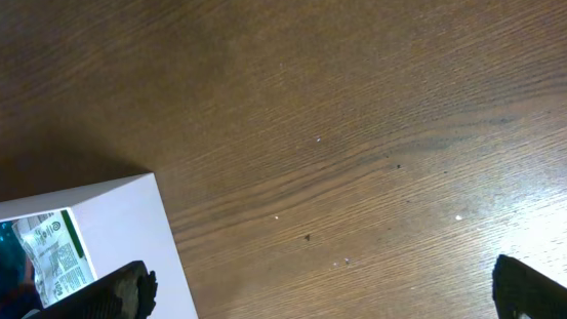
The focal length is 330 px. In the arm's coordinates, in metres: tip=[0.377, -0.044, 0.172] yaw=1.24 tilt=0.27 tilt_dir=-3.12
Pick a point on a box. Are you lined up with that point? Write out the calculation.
Box: at (115, 209)
Spot straight below the gripper: (331, 162)
Gap right in the image ≈ -0.150 m
Gap up in the image ≈ -0.027 m
Image right, in the arm's axes = (cos(yaw), sin(yaw)) = (cos(1.24), sin(1.24)) = (0.325, 0.946)
Image up, in the arm's axes = (-sin(yaw), cos(yaw)) = (-0.946, 0.325)
Move = gap right × image right + gap up × image up = -0.150 × (0.325, 0.946) + (-0.027) × (-0.946, 0.325) = (-0.023, -0.151) m
Goal = tip + move = (0.377, -0.044) + (-0.023, -0.151) = (0.354, -0.195) m
Length of the move = √((-0.023)² + (-0.151)²) = 0.153 m
Lined up (within 0.02 m)? 0.153 ≥ 0.02, so no
